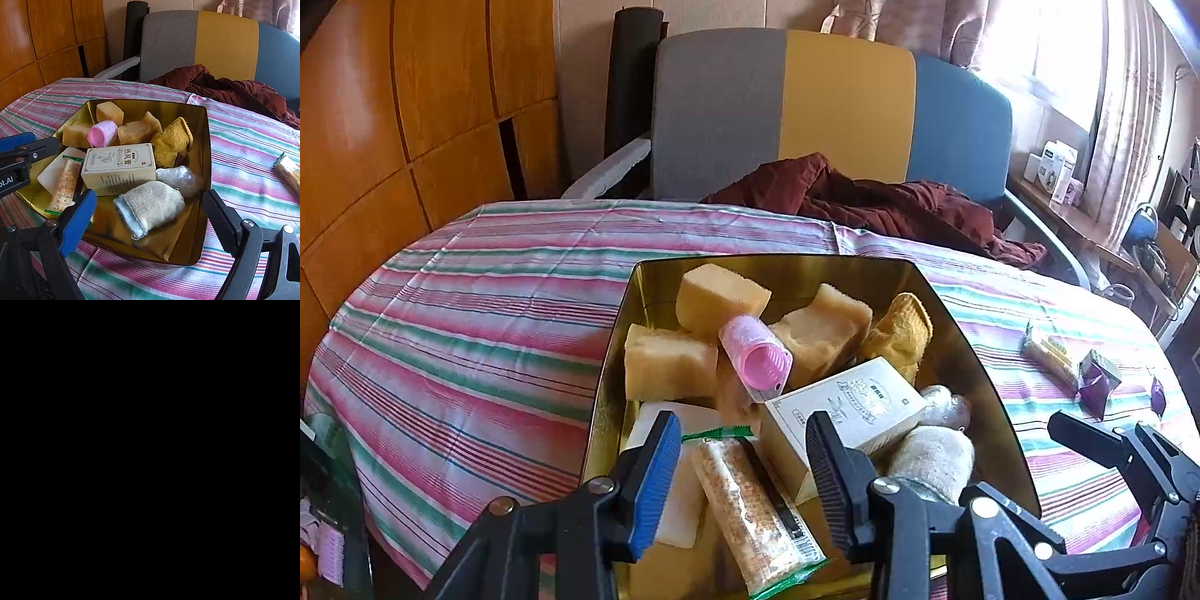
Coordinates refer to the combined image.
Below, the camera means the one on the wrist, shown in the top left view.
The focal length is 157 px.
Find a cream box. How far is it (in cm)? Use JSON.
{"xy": [119, 167], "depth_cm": 19.2}
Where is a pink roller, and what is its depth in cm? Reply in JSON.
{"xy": [102, 133], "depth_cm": 23.9}
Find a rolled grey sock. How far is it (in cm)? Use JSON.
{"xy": [150, 204], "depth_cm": 16.3}
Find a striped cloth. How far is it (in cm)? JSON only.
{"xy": [252, 132], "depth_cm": 32.0}
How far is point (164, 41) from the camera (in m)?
0.83
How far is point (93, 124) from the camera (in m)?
0.38
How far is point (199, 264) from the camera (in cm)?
14.4
